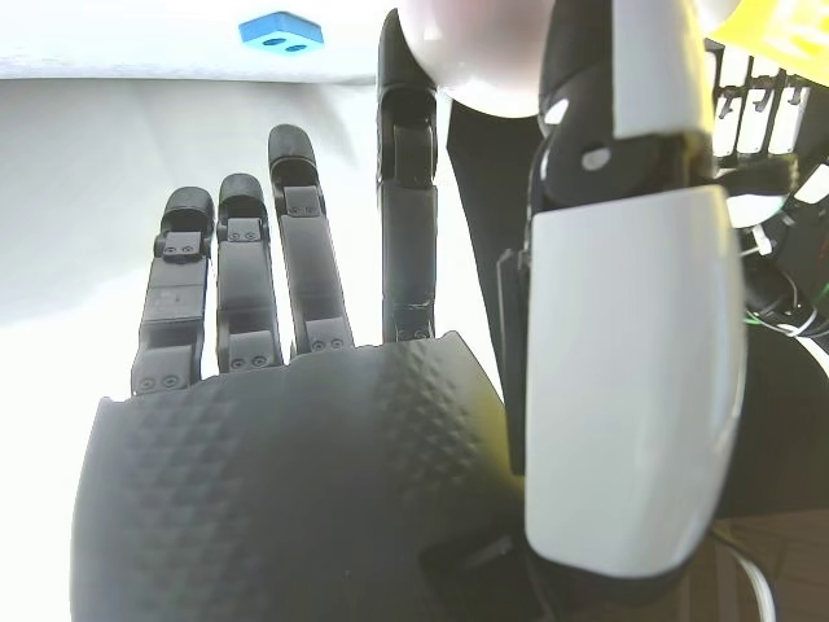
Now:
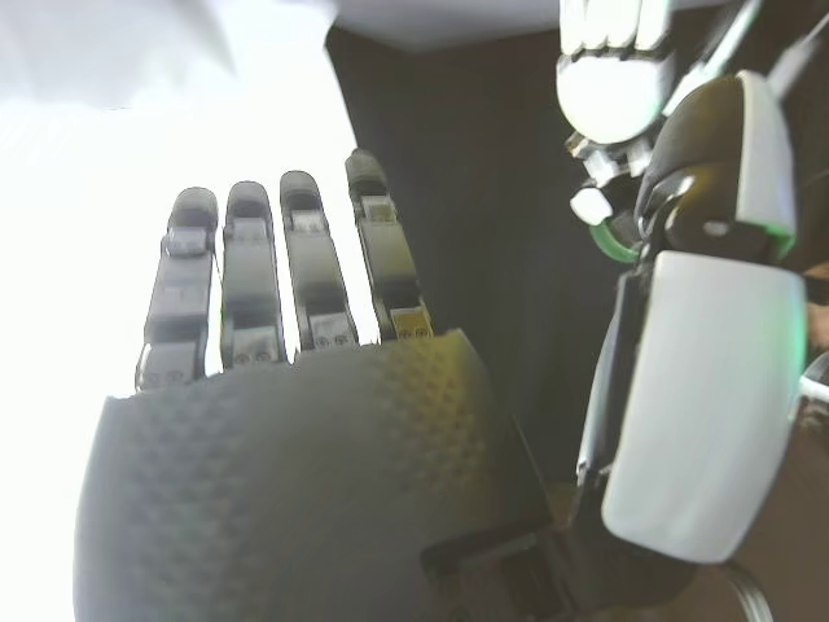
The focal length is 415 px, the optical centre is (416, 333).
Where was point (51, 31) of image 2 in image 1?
[145, 205]
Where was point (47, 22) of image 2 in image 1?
[141, 197]
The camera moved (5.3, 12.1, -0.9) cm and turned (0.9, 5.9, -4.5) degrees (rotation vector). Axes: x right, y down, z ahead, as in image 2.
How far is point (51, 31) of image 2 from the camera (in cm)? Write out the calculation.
Same point in image 1: (145, 205)
Lens distortion: too large to triangulate
Depth by eye ≈ 28.7 cm
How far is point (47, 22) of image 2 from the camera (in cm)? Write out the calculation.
Same point in image 1: (141, 197)
Lens distortion: too large to triangulate
Depth by eye ≈ 28.4 cm
